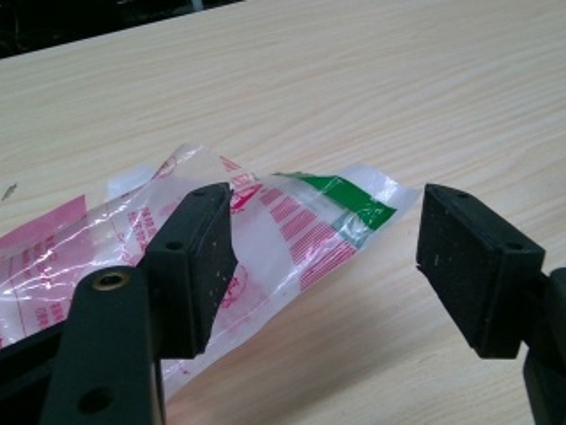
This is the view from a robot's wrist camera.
<question>From the camera, how far is the red-white plastic bag at pixel <280, 220> in meters? Format: JSON</question>
<answer>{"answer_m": 0.165}</answer>
<question>Report the depth value at the spot at pixel <497, 89>. (in meters) Format: JSON</question>
<answer>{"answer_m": 0.285}</answer>
<question>Looking at this photo, is the spot at pixel <229, 108> farther from the camera than the spot at pixel <16, 284>? Format: JSON</question>
<answer>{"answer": true}</answer>
<question>Need to know the nearer one: the spot at pixel <207, 165> or the spot at pixel <361, 202>. Format: JSON</question>
<answer>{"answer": "spot at pixel <361, 202>"}</answer>
<question>Which is farther away in this picture, the spot at pixel <221, 91> or the spot at pixel <167, 30>? Format: JSON</question>
<answer>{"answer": "spot at pixel <167, 30>"}</answer>
